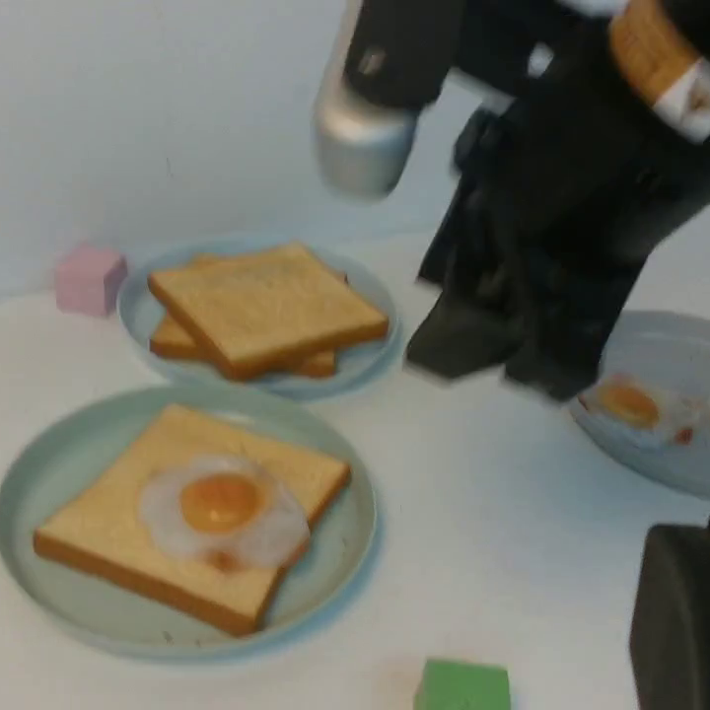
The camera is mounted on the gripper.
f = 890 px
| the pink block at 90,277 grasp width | 4.4 centimeters. |
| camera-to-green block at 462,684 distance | 37.5 centimeters. |
